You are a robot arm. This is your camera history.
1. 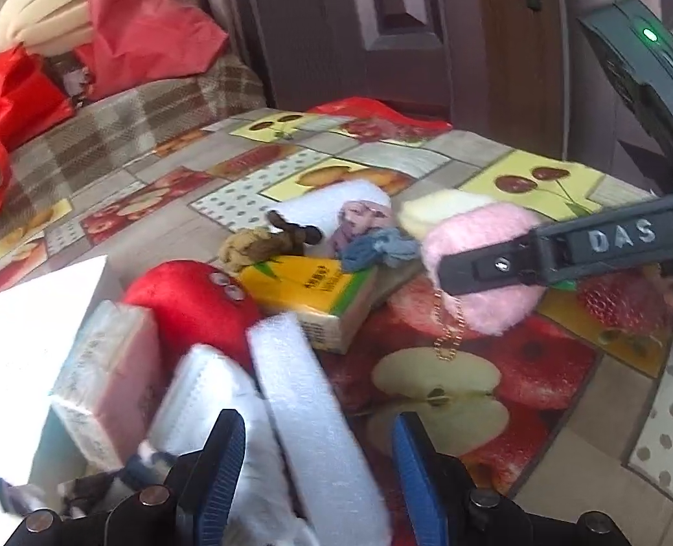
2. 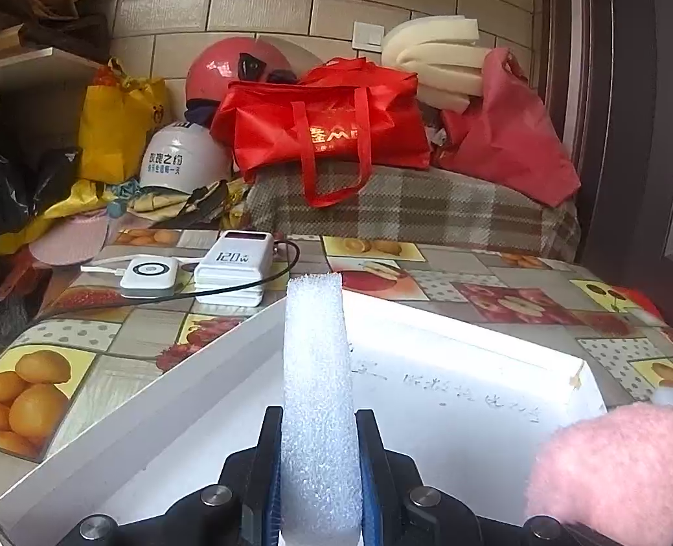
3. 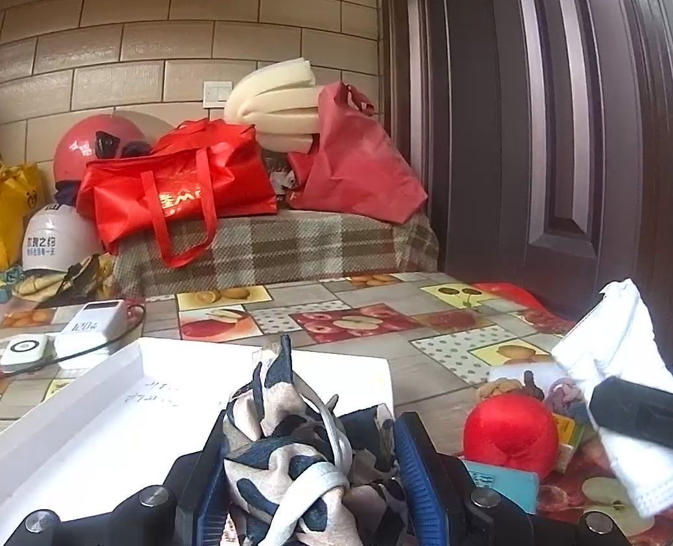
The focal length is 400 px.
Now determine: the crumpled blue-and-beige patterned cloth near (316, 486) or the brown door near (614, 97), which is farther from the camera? The brown door.
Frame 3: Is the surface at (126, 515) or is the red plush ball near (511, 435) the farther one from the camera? The red plush ball near (511, 435).
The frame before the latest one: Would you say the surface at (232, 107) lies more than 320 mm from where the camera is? Yep.
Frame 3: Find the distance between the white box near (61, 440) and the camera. Approximately 237 mm.
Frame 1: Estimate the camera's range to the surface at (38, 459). Approximately 118 mm.
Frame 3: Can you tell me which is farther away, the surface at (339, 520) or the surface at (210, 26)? The surface at (210, 26).
